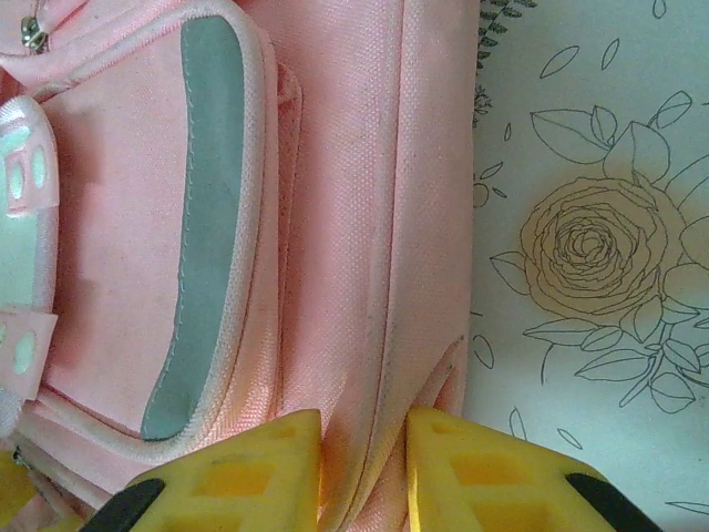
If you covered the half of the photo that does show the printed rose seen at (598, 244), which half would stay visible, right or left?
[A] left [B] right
A
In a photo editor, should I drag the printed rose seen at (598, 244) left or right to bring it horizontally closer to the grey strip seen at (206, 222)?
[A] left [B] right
A
